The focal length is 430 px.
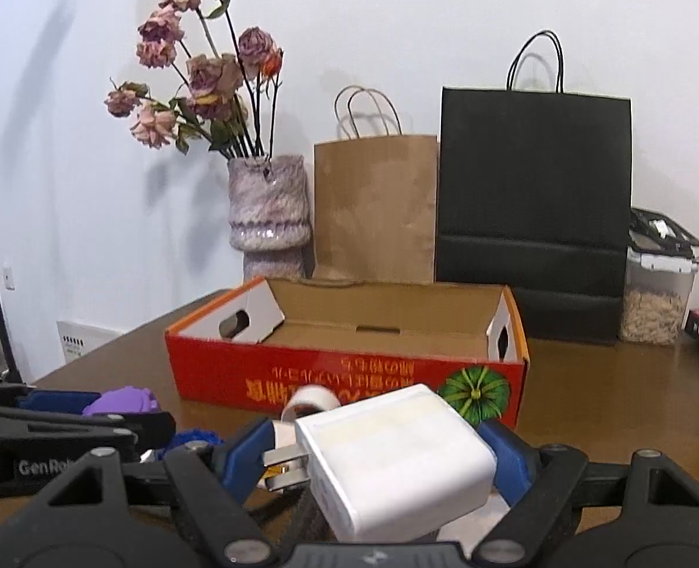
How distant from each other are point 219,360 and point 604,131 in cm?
51.4

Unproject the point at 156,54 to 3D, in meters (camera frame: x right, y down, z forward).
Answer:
(-0.322, -0.384, 0.594)

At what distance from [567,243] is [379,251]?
27.1cm

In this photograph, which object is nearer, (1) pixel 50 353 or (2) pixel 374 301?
(2) pixel 374 301

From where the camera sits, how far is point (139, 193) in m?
0.911

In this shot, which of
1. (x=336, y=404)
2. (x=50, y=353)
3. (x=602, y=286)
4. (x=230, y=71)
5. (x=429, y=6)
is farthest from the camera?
(x=50, y=353)

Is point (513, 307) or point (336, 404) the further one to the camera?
point (513, 307)

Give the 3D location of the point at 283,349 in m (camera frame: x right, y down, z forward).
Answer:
(-0.055, 0.054, 0.356)

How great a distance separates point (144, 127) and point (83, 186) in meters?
0.579

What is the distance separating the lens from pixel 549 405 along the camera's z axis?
37.2cm

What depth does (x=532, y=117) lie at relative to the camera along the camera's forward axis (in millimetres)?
492

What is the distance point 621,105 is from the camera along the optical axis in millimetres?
434

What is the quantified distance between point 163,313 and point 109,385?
553 mm

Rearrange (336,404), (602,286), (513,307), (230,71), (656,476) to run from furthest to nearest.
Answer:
(230,71) → (602,286) → (513,307) → (336,404) → (656,476)

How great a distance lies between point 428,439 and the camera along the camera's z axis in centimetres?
11.8

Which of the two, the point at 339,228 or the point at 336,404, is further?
the point at 339,228

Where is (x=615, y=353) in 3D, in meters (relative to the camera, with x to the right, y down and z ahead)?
(0.341, 0.083, 0.475)

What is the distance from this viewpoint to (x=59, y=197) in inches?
41.18

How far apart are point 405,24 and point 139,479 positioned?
720mm

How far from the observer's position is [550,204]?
0.502 metres

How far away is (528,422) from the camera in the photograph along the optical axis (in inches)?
13.73

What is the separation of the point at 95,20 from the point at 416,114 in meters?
0.930

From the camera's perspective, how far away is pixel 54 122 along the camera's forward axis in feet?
3.250
